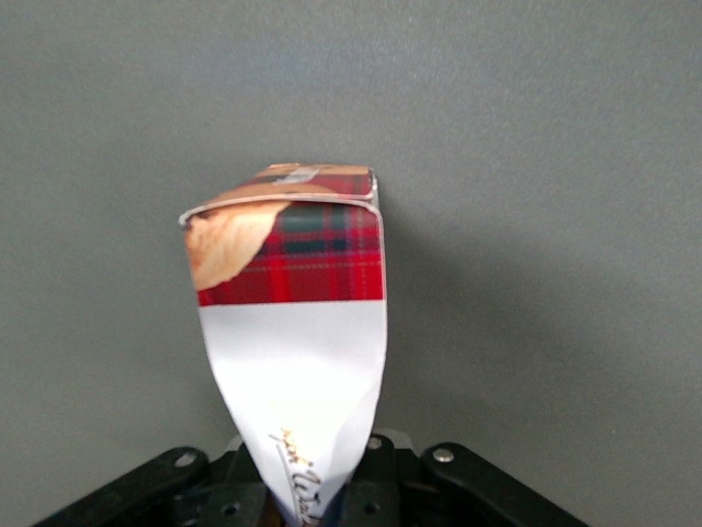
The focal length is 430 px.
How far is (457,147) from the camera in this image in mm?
143

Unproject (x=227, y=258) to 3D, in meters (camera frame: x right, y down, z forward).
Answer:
(-0.025, -0.002, 0.086)

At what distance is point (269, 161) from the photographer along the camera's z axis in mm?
151

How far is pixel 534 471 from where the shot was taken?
17.9 centimetres

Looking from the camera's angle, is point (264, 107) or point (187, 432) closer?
point (264, 107)

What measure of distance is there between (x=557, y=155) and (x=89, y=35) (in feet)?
0.533

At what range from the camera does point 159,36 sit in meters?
0.141

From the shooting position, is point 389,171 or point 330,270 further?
point 389,171

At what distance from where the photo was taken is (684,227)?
0.144m

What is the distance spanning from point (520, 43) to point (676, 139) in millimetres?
60

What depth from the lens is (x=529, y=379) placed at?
6.55 inches

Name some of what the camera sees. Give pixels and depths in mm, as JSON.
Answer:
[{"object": "box", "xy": [295, 329], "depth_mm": 88}]

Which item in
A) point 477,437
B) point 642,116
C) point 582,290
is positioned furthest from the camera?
point 477,437

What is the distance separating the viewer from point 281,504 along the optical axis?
9.7 cm

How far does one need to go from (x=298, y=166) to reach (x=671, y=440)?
0.586 ft

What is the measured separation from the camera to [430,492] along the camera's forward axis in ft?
0.342

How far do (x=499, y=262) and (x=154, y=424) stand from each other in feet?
0.549

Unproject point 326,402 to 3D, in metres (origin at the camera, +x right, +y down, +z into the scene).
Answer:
(-0.006, 0.029, 0.091)
